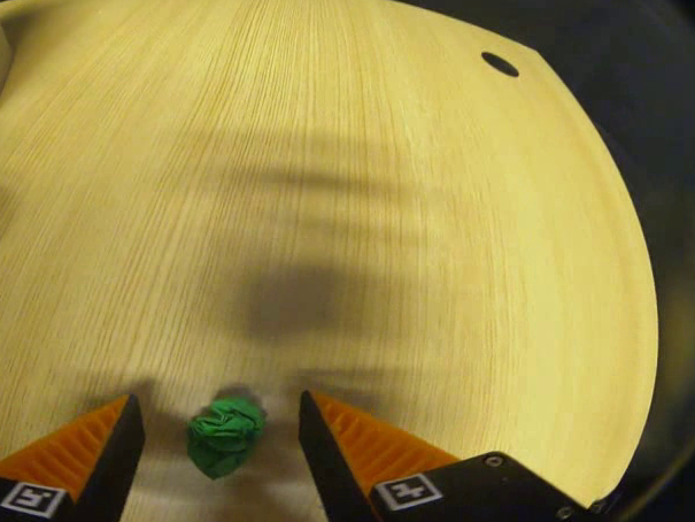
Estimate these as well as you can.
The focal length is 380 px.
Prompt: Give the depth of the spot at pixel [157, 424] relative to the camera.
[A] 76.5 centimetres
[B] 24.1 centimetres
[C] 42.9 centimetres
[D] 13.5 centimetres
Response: [D] 13.5 centimetres

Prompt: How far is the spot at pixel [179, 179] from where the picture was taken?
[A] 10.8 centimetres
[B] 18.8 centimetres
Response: [B] 18.8 centimetres

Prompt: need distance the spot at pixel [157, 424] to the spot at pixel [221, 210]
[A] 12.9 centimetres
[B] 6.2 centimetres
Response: [A] 12.9 centimetres

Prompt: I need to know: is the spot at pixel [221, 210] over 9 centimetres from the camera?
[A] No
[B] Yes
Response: [B] Yes

